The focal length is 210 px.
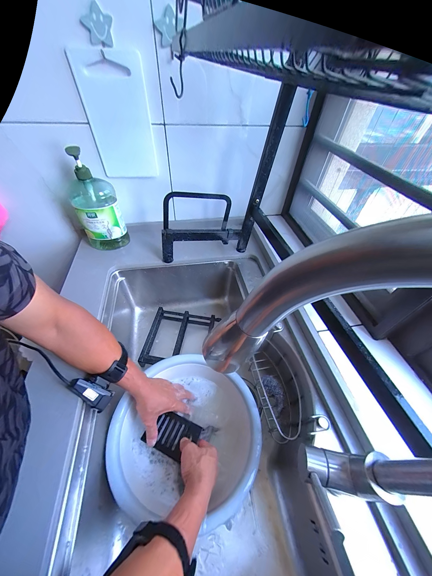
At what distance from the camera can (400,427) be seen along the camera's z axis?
0.253m

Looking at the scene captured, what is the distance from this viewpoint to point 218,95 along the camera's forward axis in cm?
62.5

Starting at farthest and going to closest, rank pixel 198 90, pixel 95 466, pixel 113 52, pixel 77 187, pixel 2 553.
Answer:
1. pixel 198 90
2. pixel 77 187
3. pixel 113 52
4. pixel 95 466
5. pixel 2 553

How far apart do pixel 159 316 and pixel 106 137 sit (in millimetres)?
532

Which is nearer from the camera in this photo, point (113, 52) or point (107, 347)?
point (107, 347)

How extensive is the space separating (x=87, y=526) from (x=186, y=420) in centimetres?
22.7

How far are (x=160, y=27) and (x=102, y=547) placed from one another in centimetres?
101.3

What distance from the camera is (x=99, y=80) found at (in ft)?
1.560

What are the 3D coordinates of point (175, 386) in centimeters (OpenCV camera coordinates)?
(-10.7, 25.7, 54.4)

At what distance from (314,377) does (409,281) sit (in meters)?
0.418

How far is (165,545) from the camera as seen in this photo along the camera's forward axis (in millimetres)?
253

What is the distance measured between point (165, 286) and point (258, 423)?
0.480 metres

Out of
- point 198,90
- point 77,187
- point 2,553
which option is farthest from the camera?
point 198,90

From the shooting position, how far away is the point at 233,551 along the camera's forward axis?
16.17 inches

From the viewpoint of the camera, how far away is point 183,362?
54.8 centimetres

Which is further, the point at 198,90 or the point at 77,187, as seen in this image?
the point at 198,90

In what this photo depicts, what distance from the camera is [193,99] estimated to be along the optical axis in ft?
2.349

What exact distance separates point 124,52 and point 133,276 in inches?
20.68

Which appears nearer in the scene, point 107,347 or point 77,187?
point 107,347

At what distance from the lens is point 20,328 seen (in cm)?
29.4

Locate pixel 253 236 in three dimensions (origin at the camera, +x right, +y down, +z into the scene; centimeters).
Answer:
(12.5, -17.3, 69.2)

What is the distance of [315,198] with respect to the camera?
65.0cm

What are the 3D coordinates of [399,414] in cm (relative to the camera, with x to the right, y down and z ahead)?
(22.5, 15.5, 25.5)
